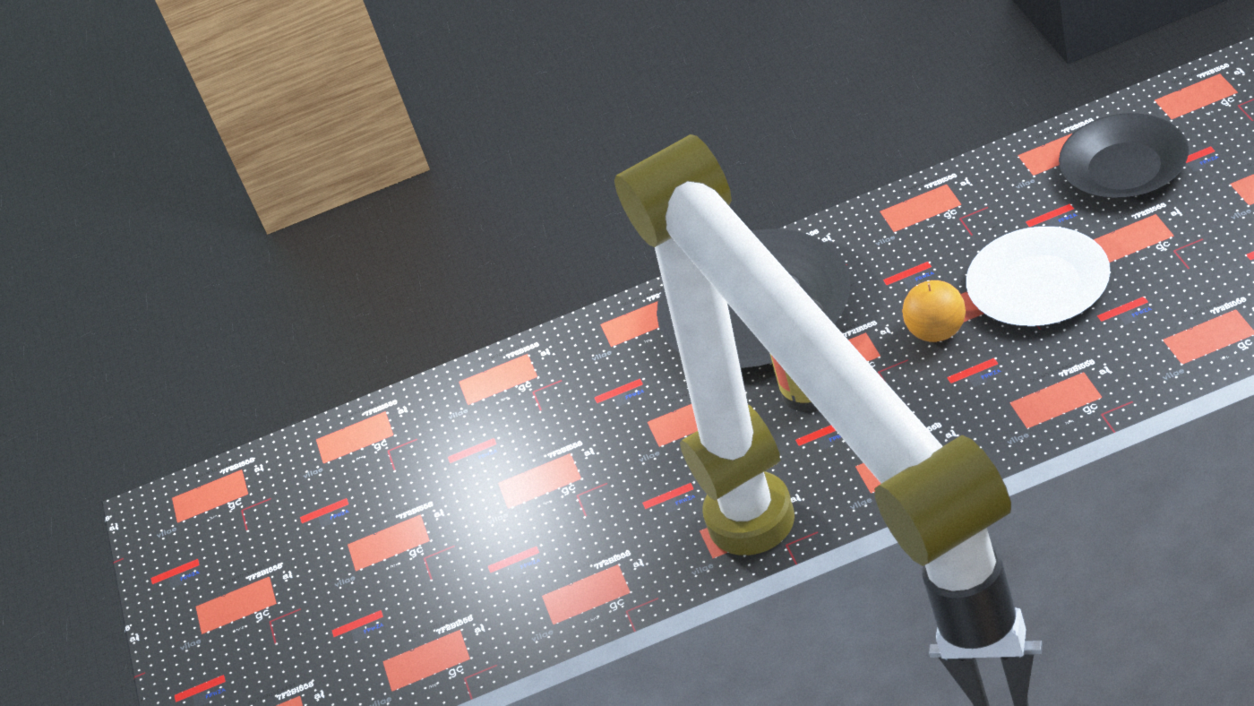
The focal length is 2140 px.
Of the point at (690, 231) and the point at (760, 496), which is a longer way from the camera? point at (760, 496)
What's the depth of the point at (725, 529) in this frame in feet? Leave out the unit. 7.1
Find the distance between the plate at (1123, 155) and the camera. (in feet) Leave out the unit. 8.1
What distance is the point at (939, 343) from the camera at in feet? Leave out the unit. 7.6
